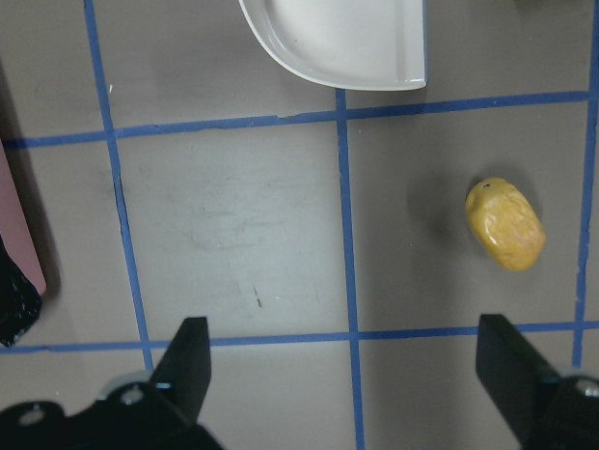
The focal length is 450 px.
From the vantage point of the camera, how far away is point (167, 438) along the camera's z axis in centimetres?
8.6

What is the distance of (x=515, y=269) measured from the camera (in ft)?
1.344

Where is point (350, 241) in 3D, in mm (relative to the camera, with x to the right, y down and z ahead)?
(53, 18, 465)

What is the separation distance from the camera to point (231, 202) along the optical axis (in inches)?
18.56

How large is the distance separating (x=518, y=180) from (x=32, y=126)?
51.0 cm

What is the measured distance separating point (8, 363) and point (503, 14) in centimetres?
65.1

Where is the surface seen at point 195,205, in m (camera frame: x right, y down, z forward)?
(-0.110, -0.021, 0.475)

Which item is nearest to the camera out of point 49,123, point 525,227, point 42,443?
point 42,443

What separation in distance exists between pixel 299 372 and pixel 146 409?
41.3cm

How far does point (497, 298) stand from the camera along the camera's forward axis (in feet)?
1.508

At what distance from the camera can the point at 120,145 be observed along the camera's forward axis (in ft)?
1.556

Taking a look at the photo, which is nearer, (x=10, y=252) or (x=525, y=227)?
(x=525, y=227)

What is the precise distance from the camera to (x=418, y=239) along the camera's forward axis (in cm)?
46.0

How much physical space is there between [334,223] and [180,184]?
0.548 feet

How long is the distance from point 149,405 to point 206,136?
0.399 metres

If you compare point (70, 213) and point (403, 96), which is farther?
point (70, 213)

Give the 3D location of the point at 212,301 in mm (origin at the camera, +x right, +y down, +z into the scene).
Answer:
(-94, 83, 485)

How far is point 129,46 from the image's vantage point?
18.13 inches

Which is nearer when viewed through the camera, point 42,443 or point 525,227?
point 42,443

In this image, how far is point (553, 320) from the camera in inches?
17.99

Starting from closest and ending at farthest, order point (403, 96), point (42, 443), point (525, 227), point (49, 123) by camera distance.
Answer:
point (42, 443) < point (525, 227) < point (403, 96) < point (49, 123)

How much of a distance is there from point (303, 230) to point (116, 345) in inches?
9.74

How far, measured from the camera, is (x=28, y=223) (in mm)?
492
